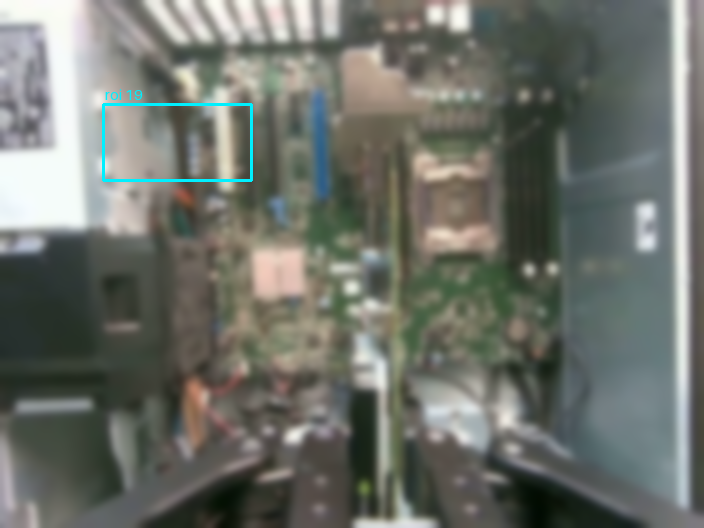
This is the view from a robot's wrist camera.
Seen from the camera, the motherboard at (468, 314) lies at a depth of 38 cm.
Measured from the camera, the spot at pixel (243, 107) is 37 cm away.
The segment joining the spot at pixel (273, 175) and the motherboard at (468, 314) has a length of 21 cm.
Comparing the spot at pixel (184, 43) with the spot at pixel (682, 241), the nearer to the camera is the spot at pixel (682, 241).
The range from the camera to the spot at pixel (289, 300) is 38 cm.
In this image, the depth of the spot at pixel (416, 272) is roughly 38 cm.
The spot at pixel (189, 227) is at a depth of 35 cm.
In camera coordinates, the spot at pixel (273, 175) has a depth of 37 cm.
